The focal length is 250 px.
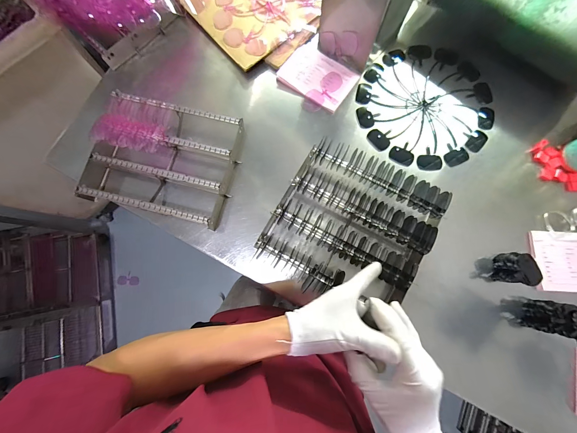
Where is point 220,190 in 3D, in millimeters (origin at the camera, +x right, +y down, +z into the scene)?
(-149, -56, 547)

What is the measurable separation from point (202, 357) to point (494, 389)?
1366mm

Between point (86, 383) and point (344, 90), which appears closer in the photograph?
point (86, 383)

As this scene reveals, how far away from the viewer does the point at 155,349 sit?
0.293 meters

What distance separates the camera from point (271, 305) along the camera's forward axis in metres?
0.607

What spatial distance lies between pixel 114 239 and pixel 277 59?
1329 millimetres

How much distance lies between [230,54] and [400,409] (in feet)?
2.522

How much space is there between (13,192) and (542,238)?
1.654m

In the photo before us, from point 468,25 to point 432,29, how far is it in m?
0.079

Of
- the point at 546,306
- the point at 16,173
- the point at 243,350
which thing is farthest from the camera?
the point at 16,173

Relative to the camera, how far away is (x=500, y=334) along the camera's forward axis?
110.3 centimetres

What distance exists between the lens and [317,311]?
310 millimetres

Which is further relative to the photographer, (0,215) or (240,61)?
(0,215)

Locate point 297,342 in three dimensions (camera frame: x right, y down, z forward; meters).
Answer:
(0.010, 0.145, 0.289)

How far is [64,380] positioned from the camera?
0.791ft

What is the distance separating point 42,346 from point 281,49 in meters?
1.448

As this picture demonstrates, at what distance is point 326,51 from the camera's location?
65.2 centimetres

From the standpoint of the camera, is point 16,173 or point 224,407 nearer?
point 224,407

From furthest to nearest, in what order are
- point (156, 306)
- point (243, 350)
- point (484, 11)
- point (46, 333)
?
point (156, 306)
point (46, 333)
point (484, 11)
point (243, 350)

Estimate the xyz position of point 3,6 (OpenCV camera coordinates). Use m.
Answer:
(-1.289, -0.948, 1.128)

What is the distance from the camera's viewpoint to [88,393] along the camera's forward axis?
0.795 feet

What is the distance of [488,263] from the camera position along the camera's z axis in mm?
557

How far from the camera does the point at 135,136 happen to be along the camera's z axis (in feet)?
1.817
